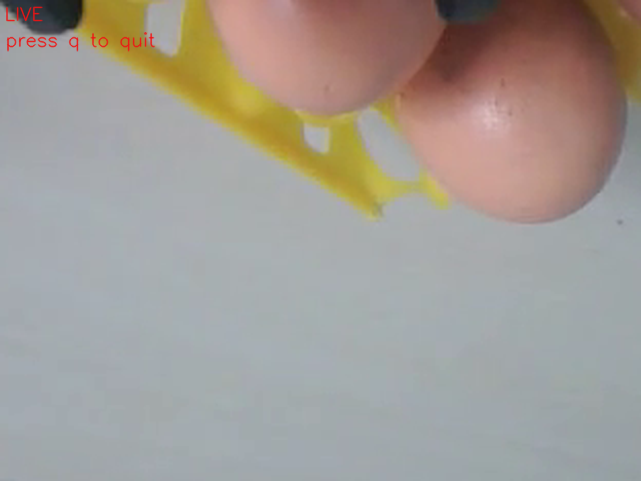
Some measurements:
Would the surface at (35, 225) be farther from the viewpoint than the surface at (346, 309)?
No.

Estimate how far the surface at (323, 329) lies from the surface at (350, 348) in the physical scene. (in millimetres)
Around 16 millimetres.

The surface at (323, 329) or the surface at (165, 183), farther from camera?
The surface at (323, 329).

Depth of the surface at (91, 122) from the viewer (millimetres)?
Around 266 millimetres.

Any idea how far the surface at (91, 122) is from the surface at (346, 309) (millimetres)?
Around 118 millimetres.

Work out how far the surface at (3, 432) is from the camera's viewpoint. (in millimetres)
Around 378 millimetres.

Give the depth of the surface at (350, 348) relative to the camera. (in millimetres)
Around 363 millimetres.

